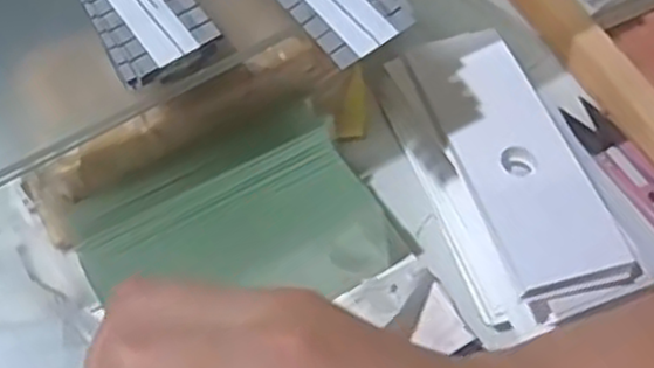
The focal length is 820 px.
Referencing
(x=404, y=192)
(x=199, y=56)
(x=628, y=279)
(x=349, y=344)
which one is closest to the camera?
(x=349, y=344)

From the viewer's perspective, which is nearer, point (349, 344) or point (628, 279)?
point (349, 344)

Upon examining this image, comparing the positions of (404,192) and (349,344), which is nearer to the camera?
(349,344)

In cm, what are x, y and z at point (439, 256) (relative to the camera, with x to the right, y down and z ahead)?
(5.6, 3.7, 43.9)

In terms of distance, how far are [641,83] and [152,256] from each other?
0.279 metres

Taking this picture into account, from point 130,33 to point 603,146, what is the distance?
0.268 meters

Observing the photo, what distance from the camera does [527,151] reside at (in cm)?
42.0

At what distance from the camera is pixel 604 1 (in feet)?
1.630

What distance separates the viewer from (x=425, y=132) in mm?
441

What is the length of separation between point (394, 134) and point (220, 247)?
12.3cm

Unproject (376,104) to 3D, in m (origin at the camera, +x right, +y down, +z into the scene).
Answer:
(0.027, -0.046, 0.478)

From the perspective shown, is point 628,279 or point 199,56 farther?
point 628,279

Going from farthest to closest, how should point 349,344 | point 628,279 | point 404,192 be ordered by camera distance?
point 404,192
point 628,279
point 349,344

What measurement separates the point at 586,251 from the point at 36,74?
0.270 m

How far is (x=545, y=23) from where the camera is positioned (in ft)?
1.698

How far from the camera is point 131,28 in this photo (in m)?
0.354

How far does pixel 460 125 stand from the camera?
42.8 cm

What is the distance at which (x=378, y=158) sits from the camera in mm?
467

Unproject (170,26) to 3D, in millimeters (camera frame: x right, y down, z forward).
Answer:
(-69, -70, 354)

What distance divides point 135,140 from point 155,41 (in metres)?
0.054

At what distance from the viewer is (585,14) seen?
0.498 meters

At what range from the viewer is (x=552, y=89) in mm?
497

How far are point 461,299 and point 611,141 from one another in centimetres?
12.8
